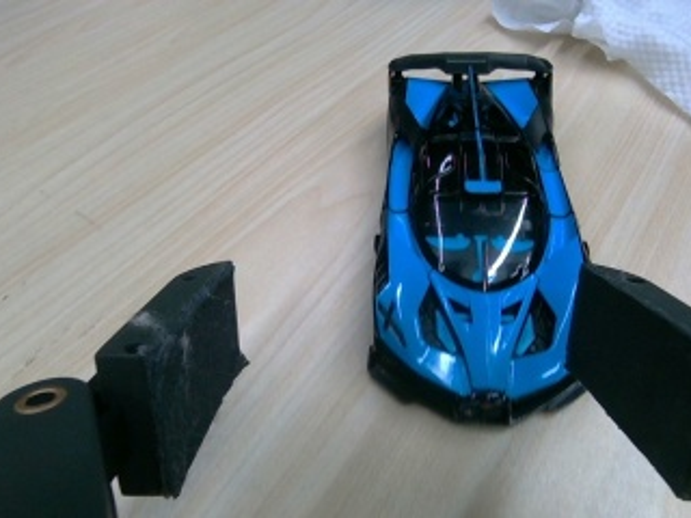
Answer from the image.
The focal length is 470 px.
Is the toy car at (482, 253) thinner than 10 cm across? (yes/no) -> yes
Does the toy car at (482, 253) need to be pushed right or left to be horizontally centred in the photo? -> left
